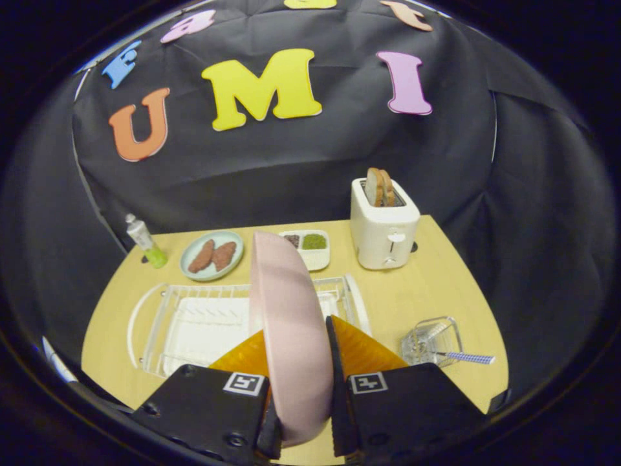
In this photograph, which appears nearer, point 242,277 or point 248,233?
point 242,277

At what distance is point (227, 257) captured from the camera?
56.5 centimetres

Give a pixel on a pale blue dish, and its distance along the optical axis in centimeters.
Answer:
(212,255), 58.7 centimeters

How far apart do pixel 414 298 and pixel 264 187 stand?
0.598 meters

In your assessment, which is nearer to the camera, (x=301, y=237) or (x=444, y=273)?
(x=444, y=273)

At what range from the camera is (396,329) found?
347 mm

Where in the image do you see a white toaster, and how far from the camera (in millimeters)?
(383, 233), 418 millimeters

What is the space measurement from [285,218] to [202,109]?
0.555m

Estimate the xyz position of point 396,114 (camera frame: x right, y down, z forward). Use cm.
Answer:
(27.7, -44.4, 52.6)

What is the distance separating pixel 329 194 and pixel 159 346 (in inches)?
29.40

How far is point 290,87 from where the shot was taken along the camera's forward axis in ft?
1.545

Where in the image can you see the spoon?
(466, 357)

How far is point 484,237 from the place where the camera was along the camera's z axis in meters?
0.705

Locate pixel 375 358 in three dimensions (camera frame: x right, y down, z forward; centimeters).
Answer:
(3.2, 7.0, 8.0)

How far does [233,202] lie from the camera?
723mm

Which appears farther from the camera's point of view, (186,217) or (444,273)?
(186,217)

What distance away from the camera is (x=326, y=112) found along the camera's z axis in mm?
534

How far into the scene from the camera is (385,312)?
38.7 cm

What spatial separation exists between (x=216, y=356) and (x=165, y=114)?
825 mm

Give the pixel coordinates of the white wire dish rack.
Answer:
(195,323)

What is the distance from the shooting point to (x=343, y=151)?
622mm

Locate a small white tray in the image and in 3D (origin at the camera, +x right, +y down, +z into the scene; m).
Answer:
(311, 249), at (0.003, 0.051, 0.566)

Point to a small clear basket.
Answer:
[431,340]
